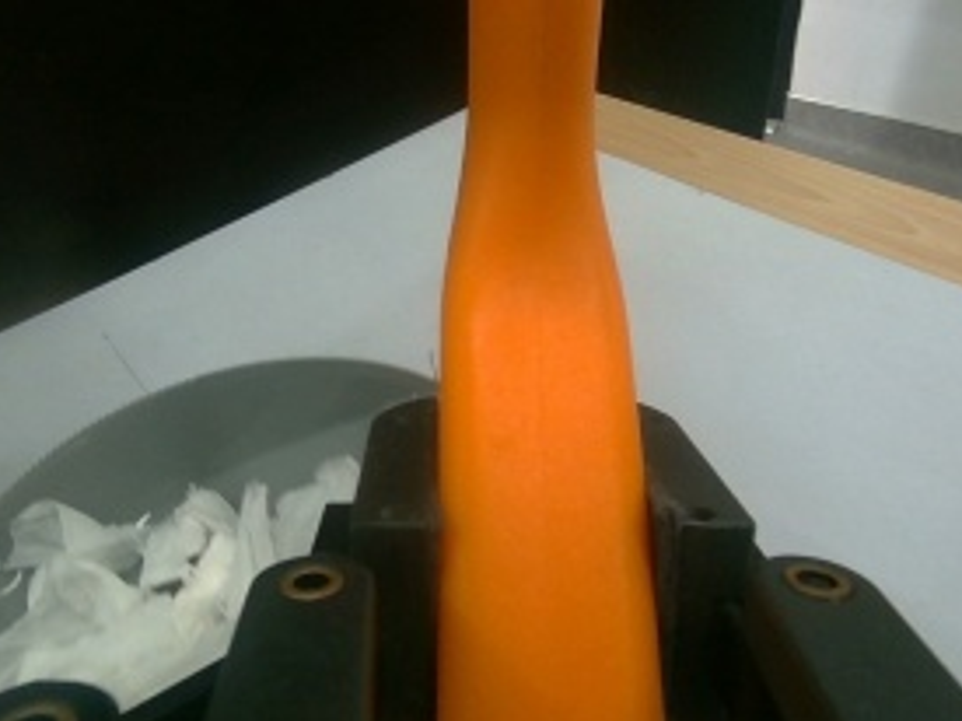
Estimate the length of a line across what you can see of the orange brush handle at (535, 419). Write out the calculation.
Real span ~ 2.2 cm
Edges: (443, 422), (635, 416)
Span in pixels = sqrt((635 - 443)**2 + (422 - 416)**2) = 192 px
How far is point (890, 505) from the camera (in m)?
0.256
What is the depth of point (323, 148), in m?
0.944
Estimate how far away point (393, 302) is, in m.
0.383
